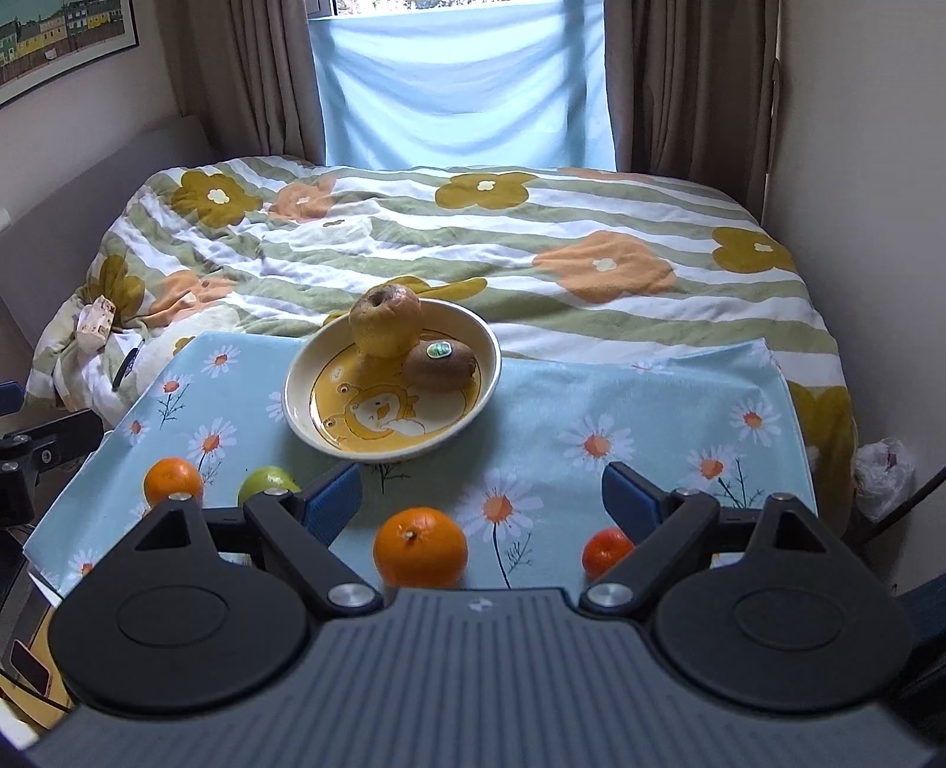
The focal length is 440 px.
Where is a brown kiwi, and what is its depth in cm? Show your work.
Position in the image: (441, 369)
Opposite edges: (402, 365), (475, 365)
Apparent size = 475 - 402 = 73 px
Real size ≈ 6.4 cm
Distance from the camera = focal length * real size / apparent size = 440 * 6.4 / 73 = 38.6 cm
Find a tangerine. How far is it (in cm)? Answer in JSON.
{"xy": [418, 545], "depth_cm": 24.7}
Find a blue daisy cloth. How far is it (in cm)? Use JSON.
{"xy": [710, 422], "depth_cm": 34.5}
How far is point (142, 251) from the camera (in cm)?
95.8
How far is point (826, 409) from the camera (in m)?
0.502
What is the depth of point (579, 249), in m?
0.900
